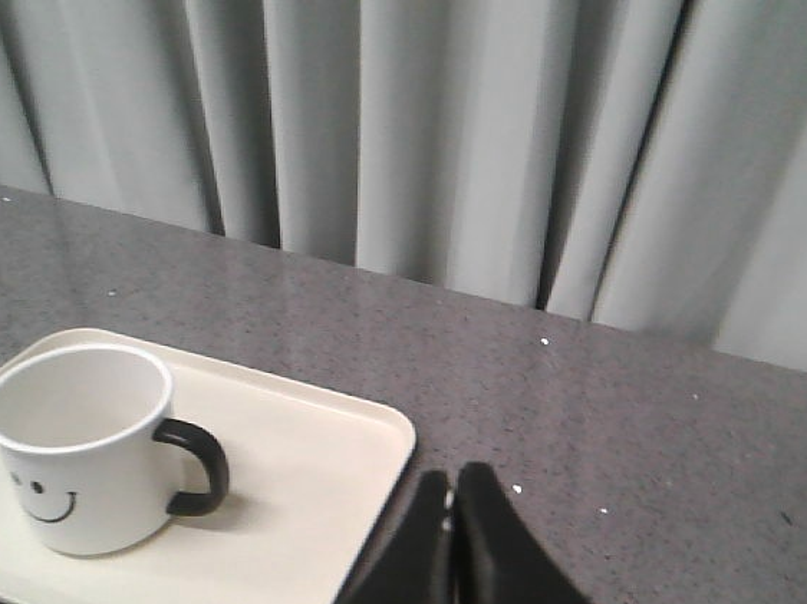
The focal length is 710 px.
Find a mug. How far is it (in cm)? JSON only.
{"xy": [86, 472], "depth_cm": 35.9}
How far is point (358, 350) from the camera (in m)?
0.59
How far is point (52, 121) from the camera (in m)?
0.75
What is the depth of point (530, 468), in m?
0.49
